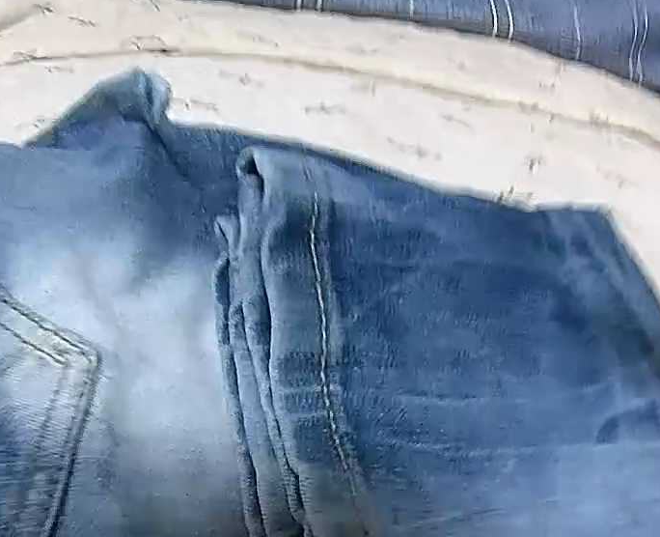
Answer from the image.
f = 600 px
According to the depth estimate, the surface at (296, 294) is 0.156m from the camera.
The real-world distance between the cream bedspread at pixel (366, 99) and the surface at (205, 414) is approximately 0.236m.
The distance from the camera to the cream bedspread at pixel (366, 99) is 0.329m.
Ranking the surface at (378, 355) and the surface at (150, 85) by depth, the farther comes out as the surface at (150, 85).
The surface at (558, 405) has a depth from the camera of 0.175m.
